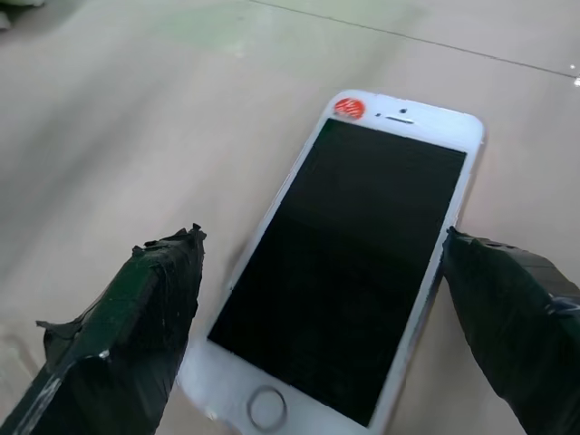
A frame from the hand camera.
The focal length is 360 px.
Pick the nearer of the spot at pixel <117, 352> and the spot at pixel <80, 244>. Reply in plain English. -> Between the spot at pixel <117, 352> and the spot at pixel <80, 244>, the one that comes first in depth is the spot at pixel <117, 352>.
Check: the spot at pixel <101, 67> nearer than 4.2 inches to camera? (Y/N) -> N
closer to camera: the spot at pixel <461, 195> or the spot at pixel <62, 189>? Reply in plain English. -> Of the spot at pixel <461, 195> and the spot at pixel <62, 189>, the shallower in depth is the spot at pixel <461, 195>.
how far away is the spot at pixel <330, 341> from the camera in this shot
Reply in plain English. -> Looking through the camera, the spot at pixel <330, 341> is about 3.9 inches away.
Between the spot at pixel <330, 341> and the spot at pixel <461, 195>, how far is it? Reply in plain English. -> Going straight from the spot at pixel <461, 195> to the spot at pixel <330, 341> covers 2.5 inches.
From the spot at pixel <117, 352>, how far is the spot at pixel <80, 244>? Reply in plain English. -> The real-world distance between the spot at pixel <117, 352> and the spot at pixel <80, 244> is approximately 4.2 inches.
